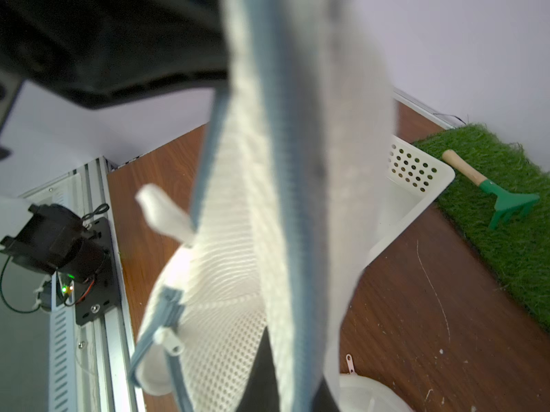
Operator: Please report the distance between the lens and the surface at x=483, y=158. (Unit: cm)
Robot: 43.0 centimetres
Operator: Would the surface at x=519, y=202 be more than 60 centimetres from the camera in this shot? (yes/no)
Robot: no
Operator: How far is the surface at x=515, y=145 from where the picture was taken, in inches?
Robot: 16.7 inches
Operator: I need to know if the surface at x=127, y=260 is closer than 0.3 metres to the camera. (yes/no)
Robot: no
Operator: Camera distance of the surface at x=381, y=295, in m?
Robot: 0.350 metres
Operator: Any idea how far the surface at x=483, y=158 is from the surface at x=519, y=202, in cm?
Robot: 11.5 centimetres
